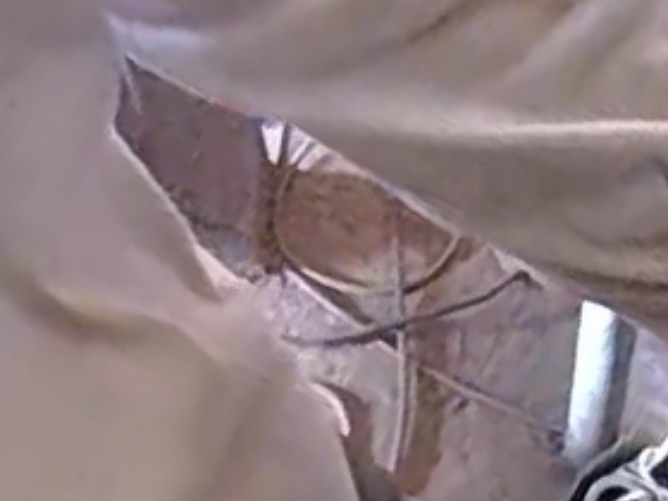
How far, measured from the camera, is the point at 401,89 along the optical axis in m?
0.26

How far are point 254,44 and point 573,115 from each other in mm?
66

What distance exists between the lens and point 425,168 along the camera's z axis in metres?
0.28

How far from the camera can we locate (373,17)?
26.2 cm

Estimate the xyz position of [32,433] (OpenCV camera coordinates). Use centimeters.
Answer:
(-5.6, 3.4, 25.5)

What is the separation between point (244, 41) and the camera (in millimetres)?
272

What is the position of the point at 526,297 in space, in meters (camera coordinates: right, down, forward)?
(0.205, 0.049, 1.411)

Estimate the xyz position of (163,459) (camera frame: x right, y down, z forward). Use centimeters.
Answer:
(-3.3, 4.1, 26.5)

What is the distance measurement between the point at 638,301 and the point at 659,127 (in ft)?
0.15

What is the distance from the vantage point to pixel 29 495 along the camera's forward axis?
250 mm

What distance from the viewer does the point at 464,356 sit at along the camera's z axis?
1.40 metres

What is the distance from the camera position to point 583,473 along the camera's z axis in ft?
4.12

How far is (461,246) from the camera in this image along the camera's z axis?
4.817ft

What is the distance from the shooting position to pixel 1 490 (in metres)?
0.25
